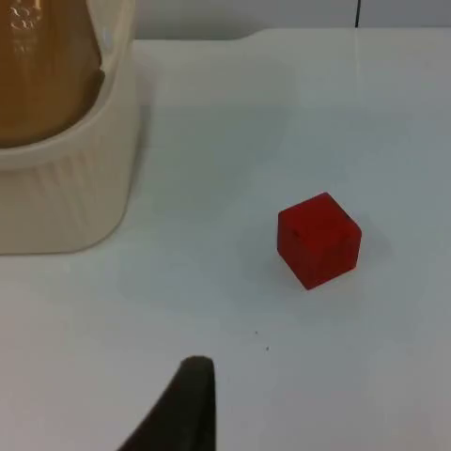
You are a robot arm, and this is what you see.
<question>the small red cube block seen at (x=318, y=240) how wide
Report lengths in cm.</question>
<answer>The small red cube block seen at (x=318, y=240) measures 7.1 centimetres across.</answer>
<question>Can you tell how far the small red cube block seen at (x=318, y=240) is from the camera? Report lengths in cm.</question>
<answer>The small red cube block seen at (x=318, y=240) appears at a camera distance of 44.7 centimetres.</answer>
